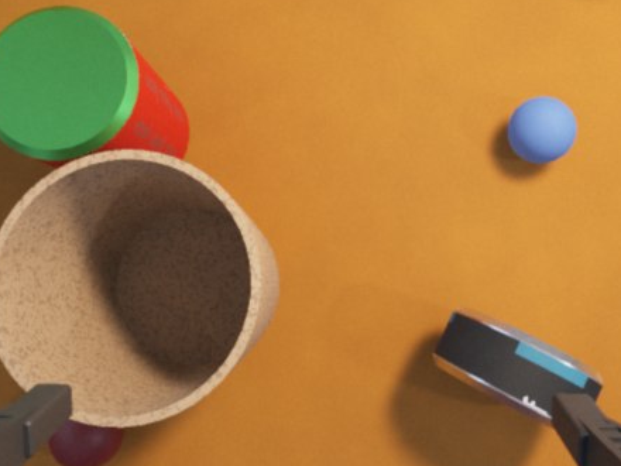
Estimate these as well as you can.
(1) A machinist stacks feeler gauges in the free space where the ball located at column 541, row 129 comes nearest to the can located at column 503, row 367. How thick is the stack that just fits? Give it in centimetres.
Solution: 9.7
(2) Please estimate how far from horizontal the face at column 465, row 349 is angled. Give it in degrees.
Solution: 54
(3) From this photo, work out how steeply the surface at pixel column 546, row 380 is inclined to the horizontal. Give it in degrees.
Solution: 5
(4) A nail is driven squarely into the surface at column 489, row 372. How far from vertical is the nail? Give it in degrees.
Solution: 31
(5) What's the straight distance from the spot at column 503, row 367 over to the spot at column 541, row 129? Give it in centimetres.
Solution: 14.0
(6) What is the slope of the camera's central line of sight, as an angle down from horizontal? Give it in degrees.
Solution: 85
